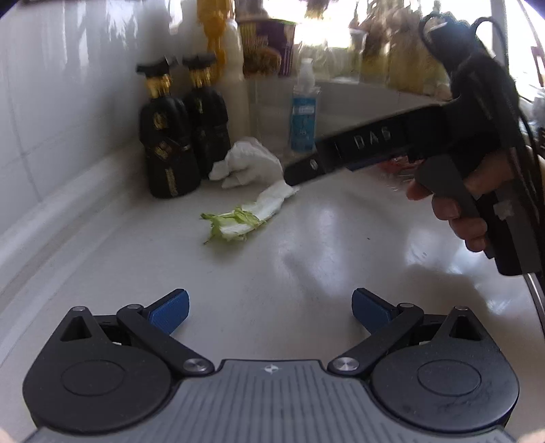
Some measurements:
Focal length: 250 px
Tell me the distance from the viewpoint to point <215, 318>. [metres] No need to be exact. 0.13m.
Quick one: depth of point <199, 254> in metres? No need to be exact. 0.17m.
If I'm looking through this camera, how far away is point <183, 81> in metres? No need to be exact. 0.21m.
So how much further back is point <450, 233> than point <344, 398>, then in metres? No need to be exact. 0.14m.
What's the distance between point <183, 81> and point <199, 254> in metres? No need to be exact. 0.18m.
